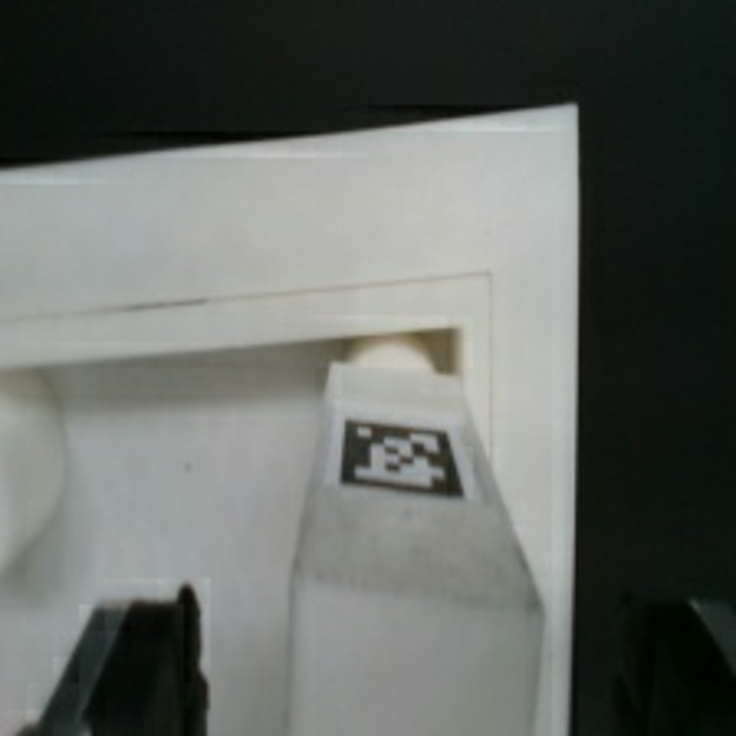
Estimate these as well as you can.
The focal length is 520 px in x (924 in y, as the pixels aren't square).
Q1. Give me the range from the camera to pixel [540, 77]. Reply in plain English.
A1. The camera is separated from pixel [540, 77] by 5.7in.

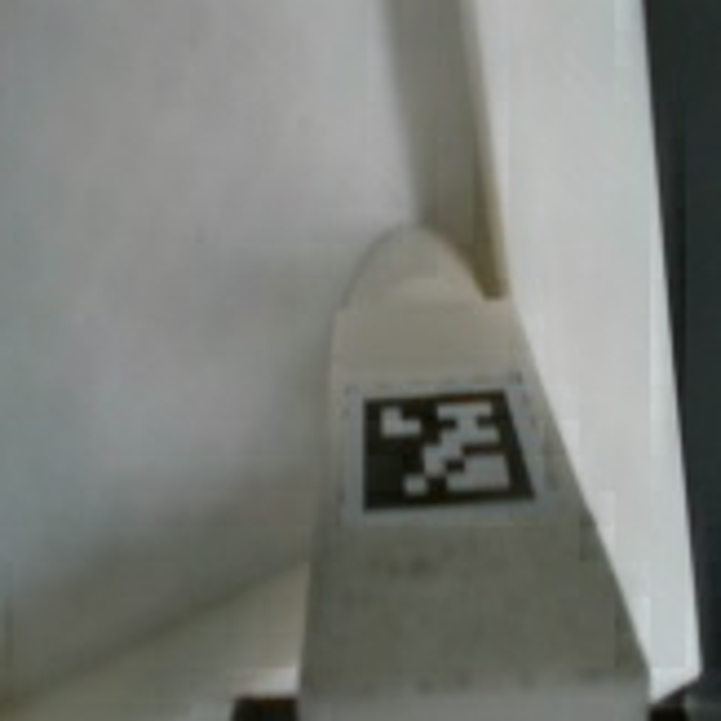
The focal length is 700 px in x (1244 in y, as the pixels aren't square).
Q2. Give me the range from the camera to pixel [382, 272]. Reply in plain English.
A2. The camera is separated from pixel [382, 272] by 5.5in.

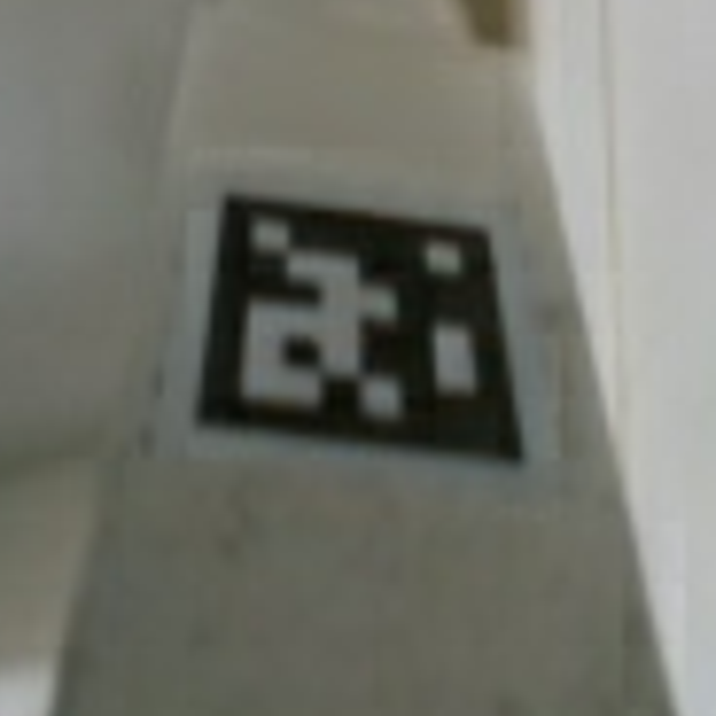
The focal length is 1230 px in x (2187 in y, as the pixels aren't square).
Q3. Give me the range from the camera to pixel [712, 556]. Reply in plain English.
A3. The camera is separated from pixel [712, 556] by 5.0in.

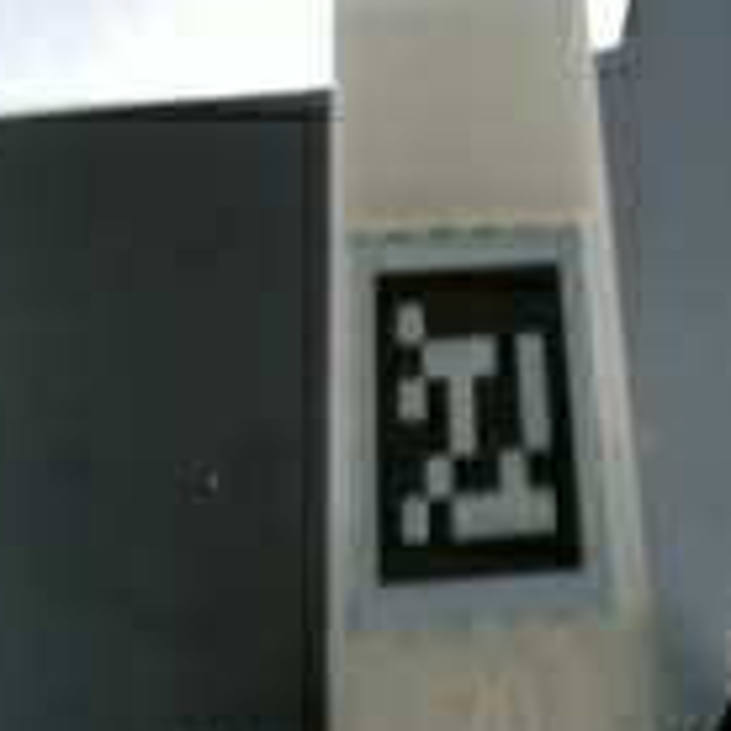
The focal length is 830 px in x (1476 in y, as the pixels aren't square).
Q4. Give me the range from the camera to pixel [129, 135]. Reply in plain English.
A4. The camera is separated from pixel [129, 135] by 9.5in.

